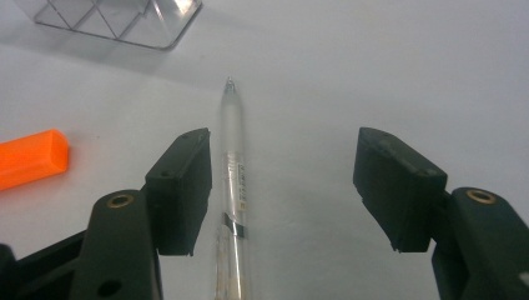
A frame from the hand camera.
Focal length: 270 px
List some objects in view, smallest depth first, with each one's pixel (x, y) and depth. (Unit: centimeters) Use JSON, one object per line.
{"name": "clear plastic pen", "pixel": [232, 273], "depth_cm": 12.1}
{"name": "orange plastic object", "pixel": [35, 156], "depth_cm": 13.6}

